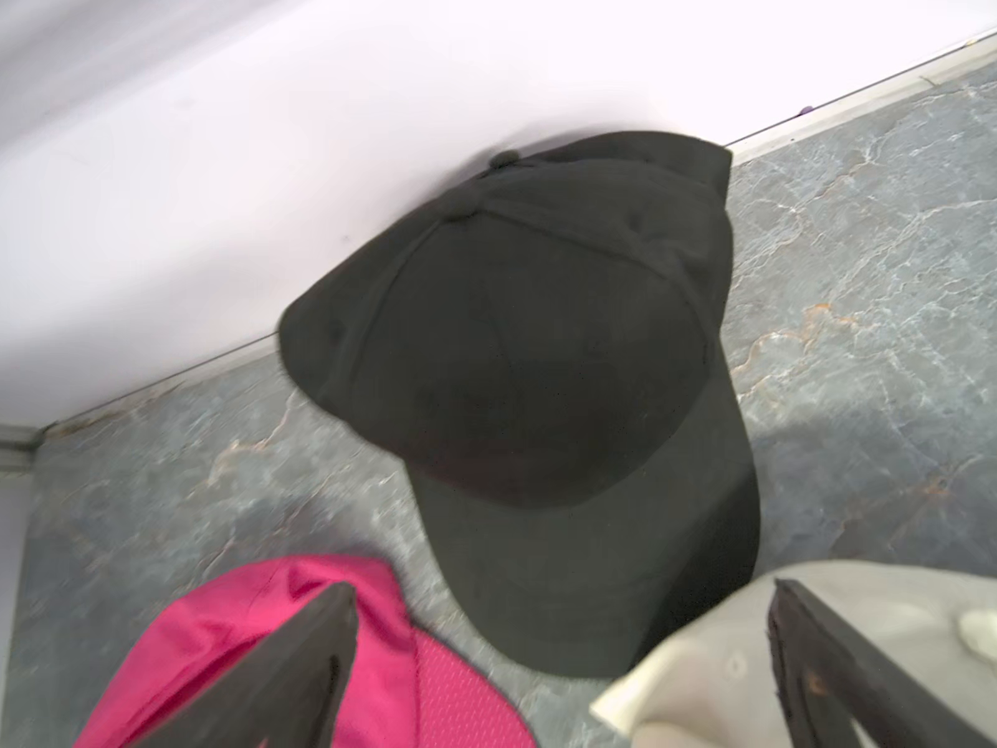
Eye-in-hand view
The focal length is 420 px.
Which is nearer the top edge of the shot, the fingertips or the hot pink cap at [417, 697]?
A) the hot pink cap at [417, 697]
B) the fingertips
B
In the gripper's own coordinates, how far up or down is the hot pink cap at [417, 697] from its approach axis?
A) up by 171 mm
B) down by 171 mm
B
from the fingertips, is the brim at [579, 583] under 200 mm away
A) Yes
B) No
A
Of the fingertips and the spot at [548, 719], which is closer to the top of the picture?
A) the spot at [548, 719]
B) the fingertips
B
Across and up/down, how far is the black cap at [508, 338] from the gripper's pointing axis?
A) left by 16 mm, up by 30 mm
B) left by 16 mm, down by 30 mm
A
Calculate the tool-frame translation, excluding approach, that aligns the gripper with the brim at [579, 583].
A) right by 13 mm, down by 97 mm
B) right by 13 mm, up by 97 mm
A
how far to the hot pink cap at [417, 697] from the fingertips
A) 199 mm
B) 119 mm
A
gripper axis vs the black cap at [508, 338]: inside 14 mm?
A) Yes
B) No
B
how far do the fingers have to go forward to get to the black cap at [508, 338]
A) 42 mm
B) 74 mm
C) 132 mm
B
